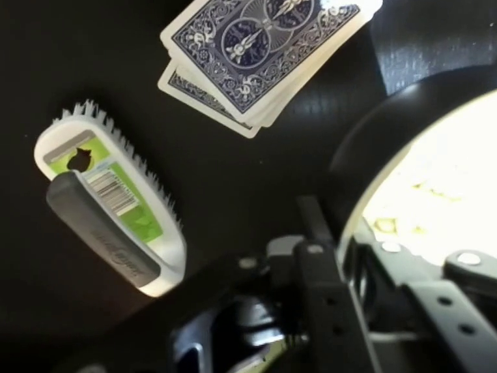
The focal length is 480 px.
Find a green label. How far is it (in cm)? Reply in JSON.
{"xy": [81, 156], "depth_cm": 23.9}
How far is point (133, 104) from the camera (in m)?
0.260
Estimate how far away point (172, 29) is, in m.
0.230
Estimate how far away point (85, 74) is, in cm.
24.8
